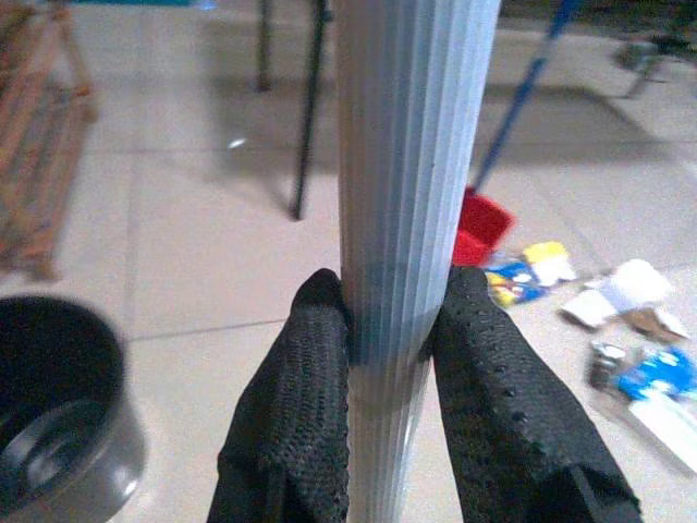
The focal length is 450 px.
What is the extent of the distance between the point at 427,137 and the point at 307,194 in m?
1.09

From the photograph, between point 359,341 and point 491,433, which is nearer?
point 491,433

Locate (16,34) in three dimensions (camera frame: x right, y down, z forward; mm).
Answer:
(-761, -509, 1002)

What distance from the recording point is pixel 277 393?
61mm

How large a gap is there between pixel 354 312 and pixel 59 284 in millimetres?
942

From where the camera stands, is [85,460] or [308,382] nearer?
[308,382]

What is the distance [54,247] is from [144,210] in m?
0.19

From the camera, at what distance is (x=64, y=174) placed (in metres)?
0.97

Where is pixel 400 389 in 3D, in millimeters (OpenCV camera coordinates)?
(11, 28, 95)

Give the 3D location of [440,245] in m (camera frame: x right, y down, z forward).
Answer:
(0.014, -0.002, 0.071)

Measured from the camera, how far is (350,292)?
0.08 metres

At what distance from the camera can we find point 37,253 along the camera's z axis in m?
0.77

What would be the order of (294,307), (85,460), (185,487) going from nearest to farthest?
(294,307)
(85,460)
(185,487)

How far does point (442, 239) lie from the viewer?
71 mm

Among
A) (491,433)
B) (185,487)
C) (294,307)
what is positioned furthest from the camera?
(185,487)

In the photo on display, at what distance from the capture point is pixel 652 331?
1.02m

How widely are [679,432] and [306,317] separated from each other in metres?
1.08

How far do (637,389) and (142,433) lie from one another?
0.93m

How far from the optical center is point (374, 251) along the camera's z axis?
71mm

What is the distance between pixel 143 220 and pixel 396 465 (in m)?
0.99

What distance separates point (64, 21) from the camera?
95.9 centimetres

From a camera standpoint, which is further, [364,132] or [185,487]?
[185,487]

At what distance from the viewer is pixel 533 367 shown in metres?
0.06
